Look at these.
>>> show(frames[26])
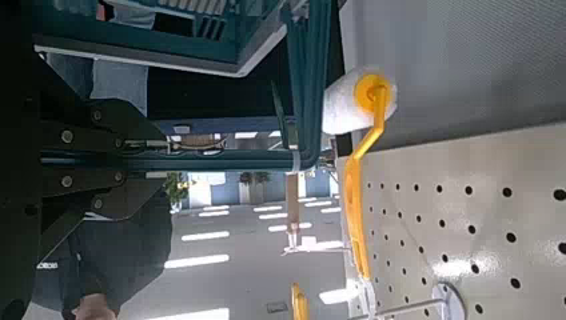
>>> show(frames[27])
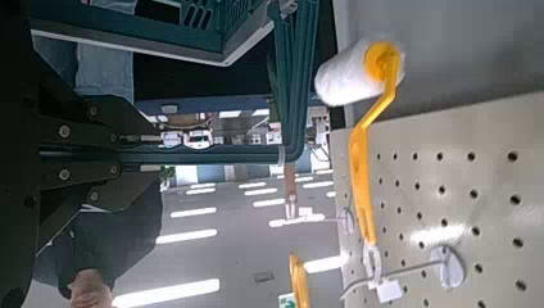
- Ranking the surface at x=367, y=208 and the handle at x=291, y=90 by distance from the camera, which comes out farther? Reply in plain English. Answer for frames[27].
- Looks like the surface at x=367, y=208.
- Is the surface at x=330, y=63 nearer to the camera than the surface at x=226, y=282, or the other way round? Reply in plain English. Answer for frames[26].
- I'd say the surface at x=330, y=63.
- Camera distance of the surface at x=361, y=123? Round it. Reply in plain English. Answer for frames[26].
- 21 cm.
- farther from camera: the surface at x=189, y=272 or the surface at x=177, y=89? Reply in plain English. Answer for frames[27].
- The surface at x=189, y=272 is further.
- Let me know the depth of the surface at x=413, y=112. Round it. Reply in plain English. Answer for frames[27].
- Approximately 31 cm.
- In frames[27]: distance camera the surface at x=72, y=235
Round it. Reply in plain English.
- Around 113 cm.
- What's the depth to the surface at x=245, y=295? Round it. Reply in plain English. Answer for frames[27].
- 315 cm, roughly.
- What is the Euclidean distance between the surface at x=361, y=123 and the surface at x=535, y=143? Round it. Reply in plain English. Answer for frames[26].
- About 10 cm, straight-line.
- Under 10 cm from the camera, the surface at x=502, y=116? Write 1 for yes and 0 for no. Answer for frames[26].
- 0
